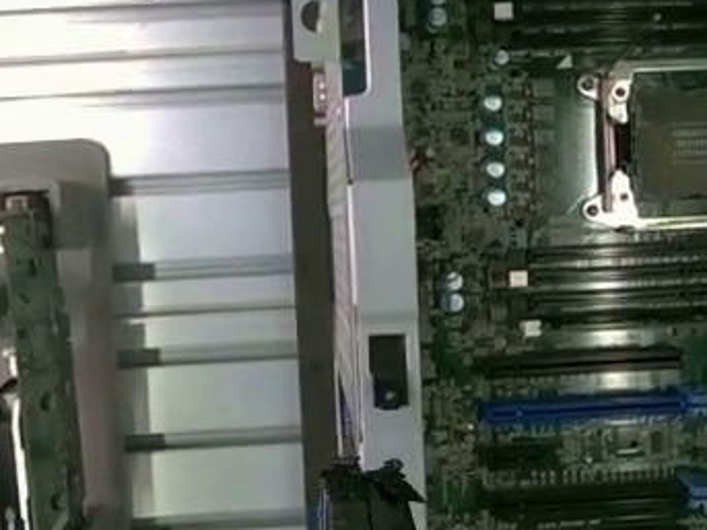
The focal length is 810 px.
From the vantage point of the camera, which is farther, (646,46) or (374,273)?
(646,46)

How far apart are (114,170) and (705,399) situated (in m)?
0.283

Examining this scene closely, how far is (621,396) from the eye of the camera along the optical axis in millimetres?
368

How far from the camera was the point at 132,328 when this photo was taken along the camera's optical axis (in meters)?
0.376

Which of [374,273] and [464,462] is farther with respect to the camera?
[464,462]

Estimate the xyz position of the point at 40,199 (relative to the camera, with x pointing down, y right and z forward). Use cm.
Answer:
(-2.7, -12.7, 32.4)

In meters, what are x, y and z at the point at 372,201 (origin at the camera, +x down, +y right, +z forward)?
(-0.016, 0.005, 0.209)

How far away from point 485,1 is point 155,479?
0.866 ft

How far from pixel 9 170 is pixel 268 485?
0.189 m

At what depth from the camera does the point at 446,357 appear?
365 mm

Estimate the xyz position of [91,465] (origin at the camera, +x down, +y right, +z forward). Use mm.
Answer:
(92, -121, 372)

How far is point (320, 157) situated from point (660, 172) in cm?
15.2

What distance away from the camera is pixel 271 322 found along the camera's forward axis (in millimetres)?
380

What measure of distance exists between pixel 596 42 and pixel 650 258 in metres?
0.099

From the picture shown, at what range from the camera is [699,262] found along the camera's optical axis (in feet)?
1.209

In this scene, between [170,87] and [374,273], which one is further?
[170,87]

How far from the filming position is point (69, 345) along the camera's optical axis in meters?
0.350

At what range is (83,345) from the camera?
14.55 inches

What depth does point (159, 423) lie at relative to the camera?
37.9 centimetres

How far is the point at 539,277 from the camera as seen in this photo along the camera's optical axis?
363mm

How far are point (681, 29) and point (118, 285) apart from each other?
28.0 centimetres
